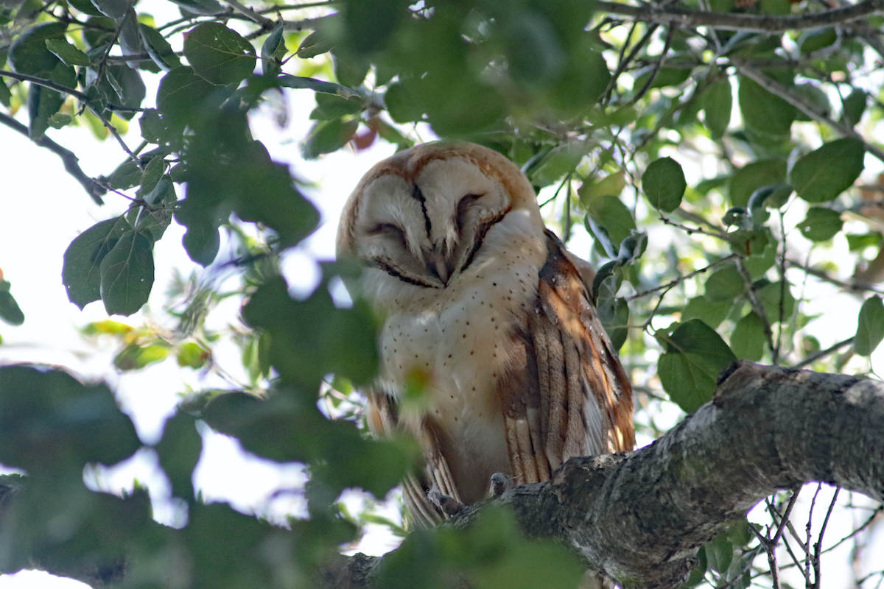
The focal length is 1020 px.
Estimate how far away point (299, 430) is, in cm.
37.1
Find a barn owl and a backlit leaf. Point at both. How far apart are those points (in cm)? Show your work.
Barn owl: pixel (478, 327), depth ≈ 76.3 cm
Backlit leaf: pixel (693, 364), depth ≈ 75.2 cm
Difference across the image ≈ 16.0 cm
Depth difference = 76.3 − 75.2 = 1.1 cm
Total distance = √(difference across the image² + depth difference²) = √(16.0² + 1.1²) = 16.0 cm
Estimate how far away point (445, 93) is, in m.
0.35
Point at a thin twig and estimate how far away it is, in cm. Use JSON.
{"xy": [681, 278], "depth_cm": 77.5}
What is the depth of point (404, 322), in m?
0.78
